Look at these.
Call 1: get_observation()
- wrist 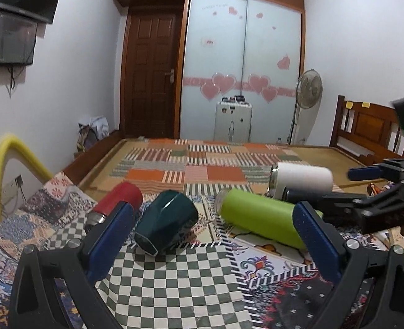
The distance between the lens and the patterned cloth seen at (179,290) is twenty centimetres.
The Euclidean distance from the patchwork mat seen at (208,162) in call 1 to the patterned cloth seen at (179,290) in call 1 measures eighty-nine centimetres.
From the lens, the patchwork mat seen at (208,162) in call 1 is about one hundred seven centimetres away.
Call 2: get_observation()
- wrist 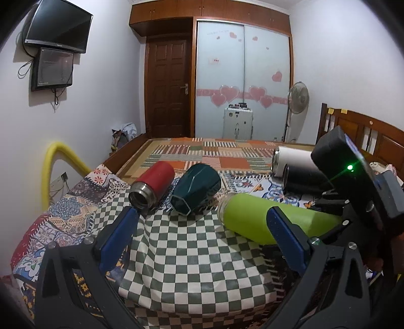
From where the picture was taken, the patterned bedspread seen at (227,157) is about one hundred four centimetres away.
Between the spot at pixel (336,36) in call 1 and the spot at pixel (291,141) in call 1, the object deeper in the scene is the spot at pixel (291,141) in call 1.
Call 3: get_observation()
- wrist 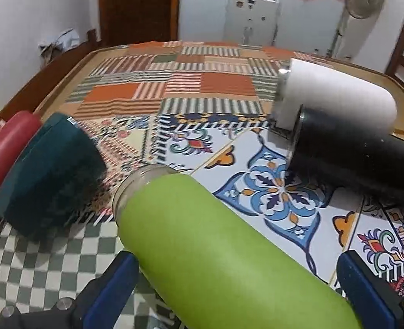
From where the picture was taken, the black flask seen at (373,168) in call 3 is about sixteen centimetres away.
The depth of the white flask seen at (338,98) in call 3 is twenty centimetres.
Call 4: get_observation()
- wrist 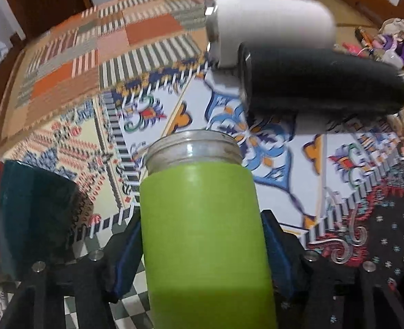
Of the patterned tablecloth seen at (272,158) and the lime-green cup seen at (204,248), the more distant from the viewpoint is the patterned tablecloth.
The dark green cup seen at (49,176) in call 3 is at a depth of fourteen centimetres.
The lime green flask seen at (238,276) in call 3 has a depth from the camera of eight centimetres.
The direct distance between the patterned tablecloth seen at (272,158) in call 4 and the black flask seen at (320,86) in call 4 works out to seven centimetres.
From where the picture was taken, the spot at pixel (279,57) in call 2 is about one hundred seventy-six centimetres away.
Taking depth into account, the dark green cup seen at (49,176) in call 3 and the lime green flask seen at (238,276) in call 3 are fourteen centimetres apart.
